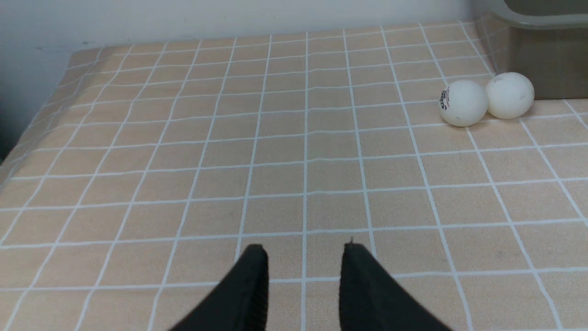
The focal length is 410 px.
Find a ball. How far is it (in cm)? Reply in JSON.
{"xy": [464, 98], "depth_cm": 34.9}
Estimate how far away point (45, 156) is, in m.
0.400
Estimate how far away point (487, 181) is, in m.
0.320
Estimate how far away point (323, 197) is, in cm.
32.6
